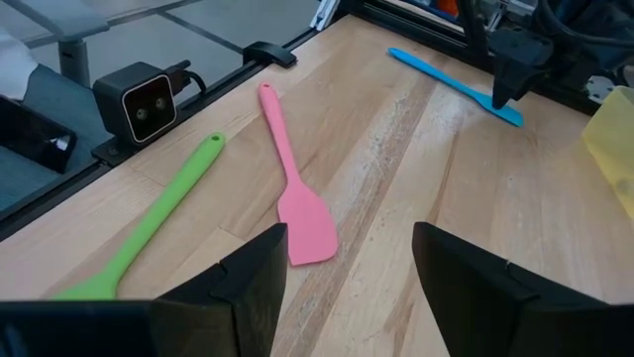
Which object has less sideways clearance from the picture's left border, the blue spatula at pixel 507,113 or the pink spatula at pixel 302,208?
The pink spatula.
In a NumPy image array indexed as img[row, col] with row 0 at the top, is the row index of the blue spatula at pixel 507,113 larger than that of the pink spatula at pixel 302,208?
No.
If a vertical line is drawn on the image halfway between the pink spatula at pixel 302,208 and the blue spatula at pixel 507,113, is the pink spatula at pixel 302,208 to its left or right?
Left.
If you slide a sheet of paper down over the printed photo from its top edge, which of the blue spatula at pixel 507,113 or the pink spatula at pixel 302,208 gets hidden first?
The blue spatula.
